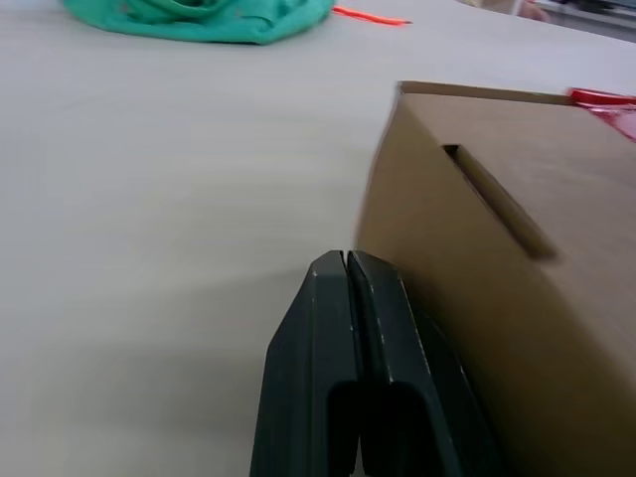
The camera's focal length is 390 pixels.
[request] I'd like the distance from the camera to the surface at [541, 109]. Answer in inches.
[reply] I'd estimate 4.3 in.
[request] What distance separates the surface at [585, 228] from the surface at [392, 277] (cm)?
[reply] ~3.5 cm
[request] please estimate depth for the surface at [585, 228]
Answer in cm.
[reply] About 6.8 cm from the camera.
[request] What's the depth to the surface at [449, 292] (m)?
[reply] Roughly 0.074 m from the viewpoint.
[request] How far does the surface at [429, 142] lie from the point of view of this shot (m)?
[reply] 0.085 m.
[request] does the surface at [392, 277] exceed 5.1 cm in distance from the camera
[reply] Yep
